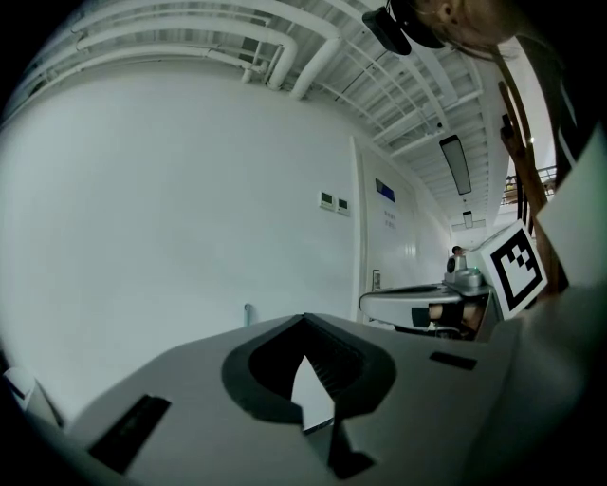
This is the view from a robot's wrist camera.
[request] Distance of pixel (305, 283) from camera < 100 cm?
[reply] Yes.
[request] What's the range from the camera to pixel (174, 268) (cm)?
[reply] I'd estimate 36.9 cm.
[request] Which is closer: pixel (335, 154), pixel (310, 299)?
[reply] Pixel (310, 299), it seems.
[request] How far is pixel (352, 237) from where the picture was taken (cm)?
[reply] Depth: 78.7 cm.
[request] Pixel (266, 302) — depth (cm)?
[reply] Looks like 51.4 cm.
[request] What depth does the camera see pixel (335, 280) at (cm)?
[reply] Looks like 69.2 cm.
